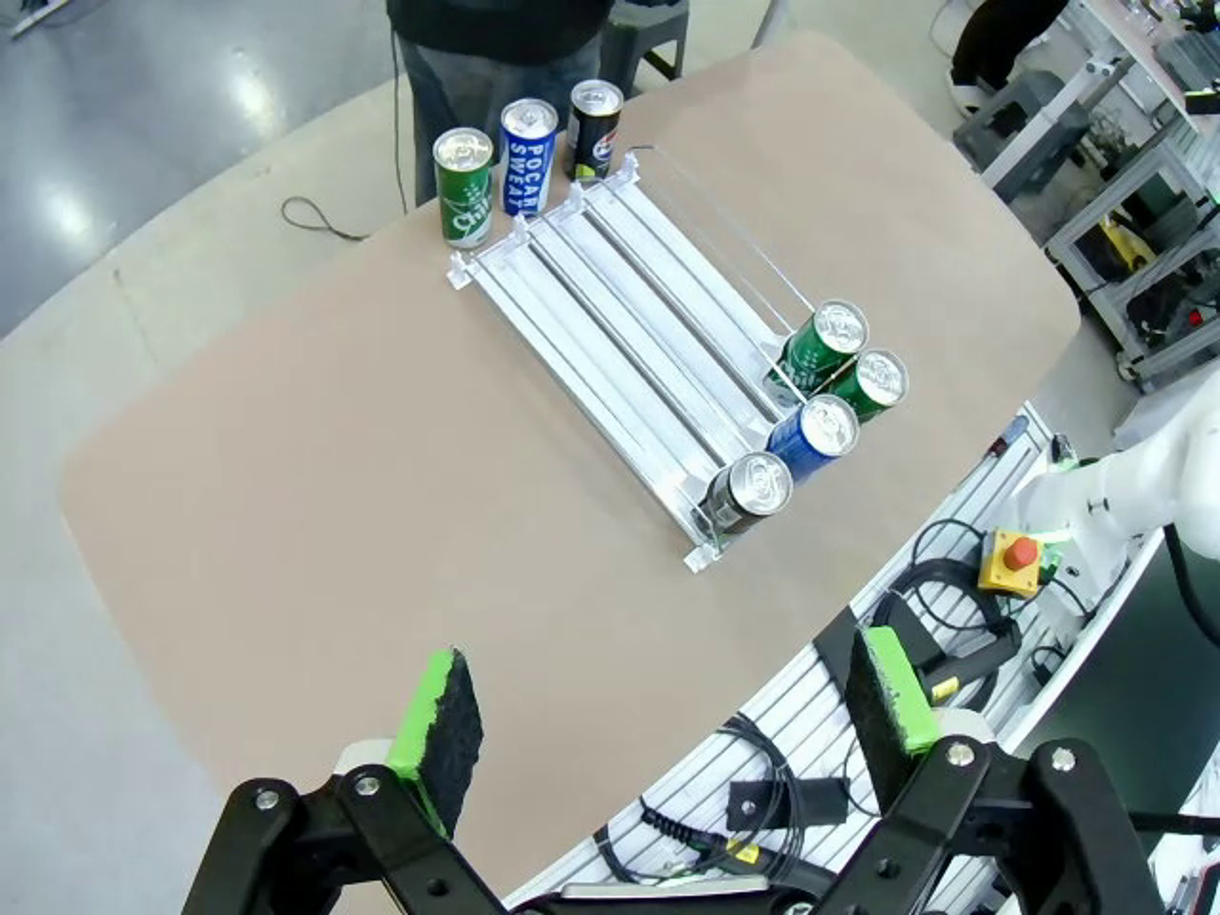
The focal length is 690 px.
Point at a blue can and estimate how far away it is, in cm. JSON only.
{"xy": [820, 433], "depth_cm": 53.2}
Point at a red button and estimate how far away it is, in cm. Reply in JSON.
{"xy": [1022, 553], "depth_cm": 75.0}
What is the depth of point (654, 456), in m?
0.649
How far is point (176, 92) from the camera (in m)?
1.674
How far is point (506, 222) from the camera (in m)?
0.692
